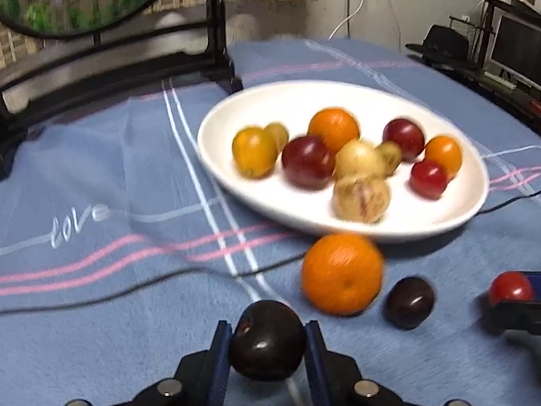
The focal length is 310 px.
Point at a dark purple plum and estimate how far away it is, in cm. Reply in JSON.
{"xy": [267, 347], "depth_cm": 10.4}
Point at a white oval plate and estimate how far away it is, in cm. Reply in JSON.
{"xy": [460, 211], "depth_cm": 19.0}
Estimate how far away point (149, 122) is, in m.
0.331
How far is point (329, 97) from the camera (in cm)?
32.6
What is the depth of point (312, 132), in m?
0.243
